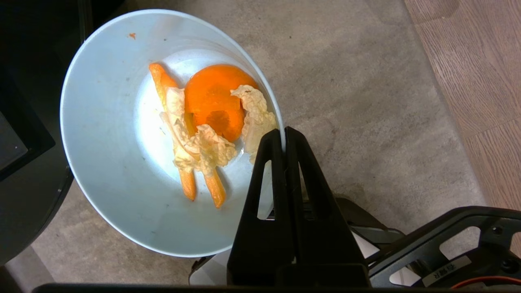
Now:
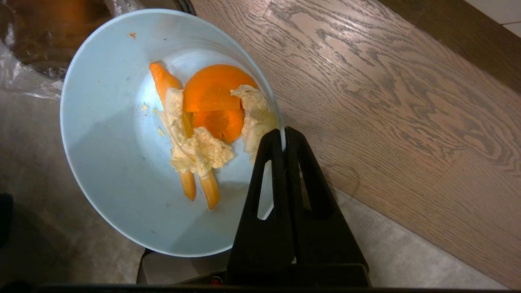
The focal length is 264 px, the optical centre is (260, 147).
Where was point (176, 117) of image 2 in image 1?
moved
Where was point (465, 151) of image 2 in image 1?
out of view
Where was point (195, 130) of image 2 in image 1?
moved
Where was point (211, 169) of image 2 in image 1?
moved
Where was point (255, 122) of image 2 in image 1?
moved
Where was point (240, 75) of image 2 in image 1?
moved
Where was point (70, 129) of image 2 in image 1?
moved
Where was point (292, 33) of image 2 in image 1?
out of view
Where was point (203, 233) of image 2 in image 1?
moved
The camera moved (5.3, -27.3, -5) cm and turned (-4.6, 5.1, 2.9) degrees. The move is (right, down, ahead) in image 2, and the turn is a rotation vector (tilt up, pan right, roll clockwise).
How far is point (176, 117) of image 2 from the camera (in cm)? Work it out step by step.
Same point in image 1: it moved, so can't triangulate
Estimated depth ≈ 14.6 cm
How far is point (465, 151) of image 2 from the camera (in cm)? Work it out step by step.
Same point in image 1: out of view, so can't triangulate
Estimated depth ≈ 64.7 cm
